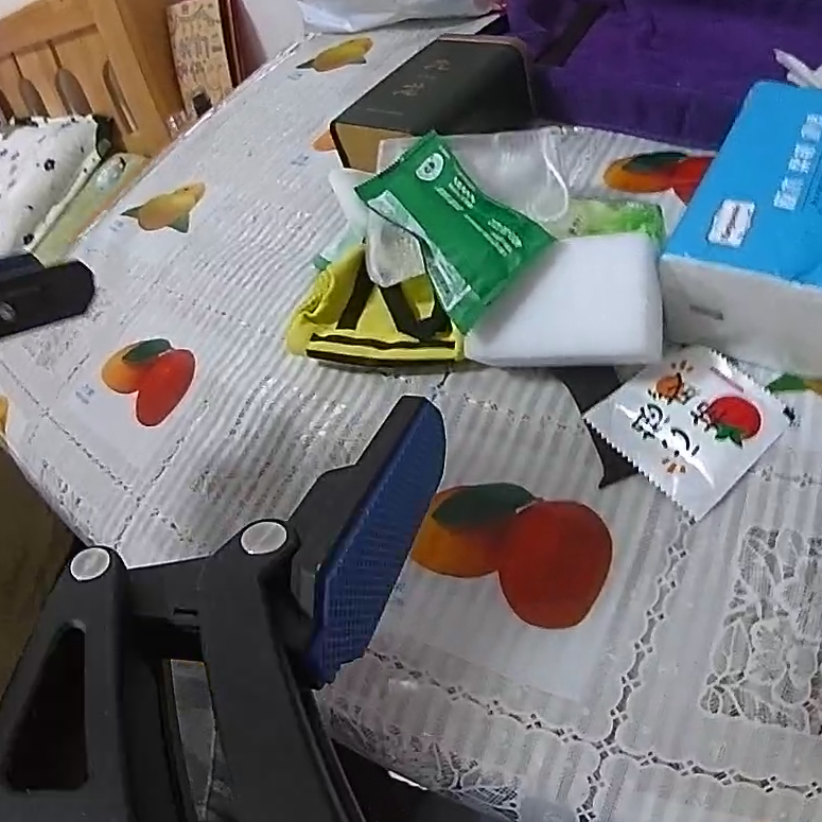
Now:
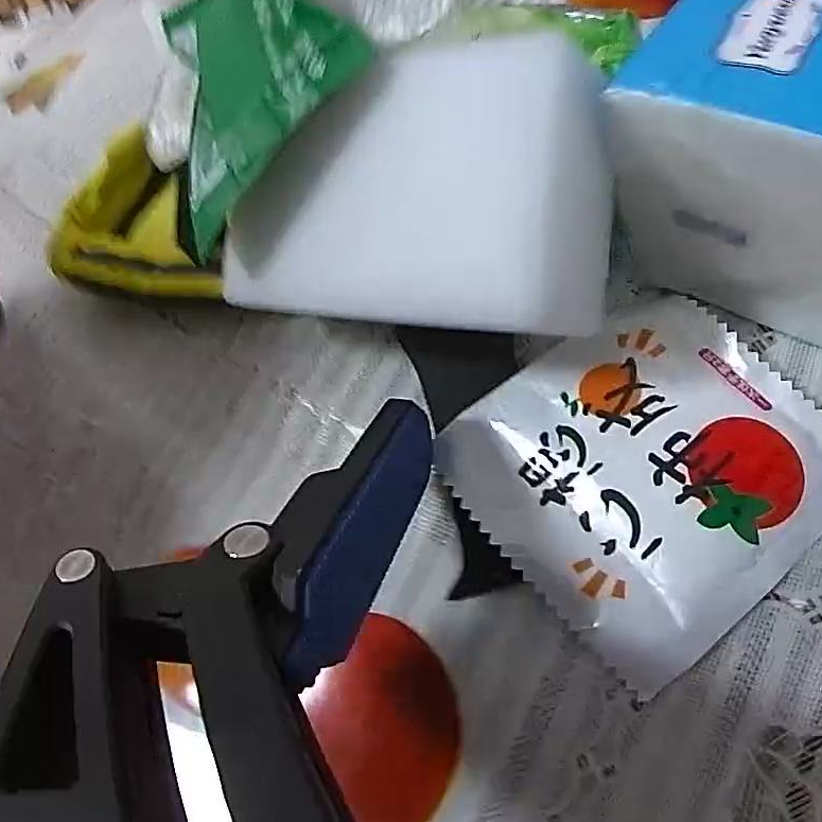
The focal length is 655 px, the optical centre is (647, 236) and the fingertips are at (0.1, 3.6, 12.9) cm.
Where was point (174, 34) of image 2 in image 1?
[370, 200]
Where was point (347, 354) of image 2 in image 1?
[524, 383]
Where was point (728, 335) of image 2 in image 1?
[721, 360]
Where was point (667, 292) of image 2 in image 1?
[690, 342]
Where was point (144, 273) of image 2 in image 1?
[375, 347]
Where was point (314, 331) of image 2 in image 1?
[501, 374]
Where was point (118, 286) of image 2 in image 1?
[350, 356]
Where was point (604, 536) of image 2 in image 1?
[673, 449]
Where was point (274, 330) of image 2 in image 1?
[474, 375]
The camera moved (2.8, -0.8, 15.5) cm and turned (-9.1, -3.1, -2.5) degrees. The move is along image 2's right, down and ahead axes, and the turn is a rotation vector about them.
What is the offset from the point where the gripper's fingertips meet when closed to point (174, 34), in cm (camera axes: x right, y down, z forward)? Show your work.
Same point in image 1: (370, 200)
Lens distortion: too large to triangulate
Estimated depth: about 16.2 cm
Right of the camera: about -15.2 cm
Down from the camera: about -6.5 cm
From the fingertips = (right, down, depth) - fingertips = (-15.2, -6.5, 16.2) - (0.1, 3.6, 12.9) = (-15.3, -10.1, 3.3) cm
If I closed now, would that point be between the fingertips? no
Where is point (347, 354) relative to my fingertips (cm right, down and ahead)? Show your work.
Same point in image 1: (524, 383)
Lens distortion: too large to triangulate
Estimated depth: about 14.1 cm
Right of the camera: about -7.1 cm
Down from the camera: about 2.8 cm
From the fingertips = (right, down, depth) - fingertips = (-7.1, 2.8, 14.1) - (0.1, 3.6, 12.9) = (-7.2, -0.8, 1.2) cm
If I closed now, would that point be between the fingertips? no
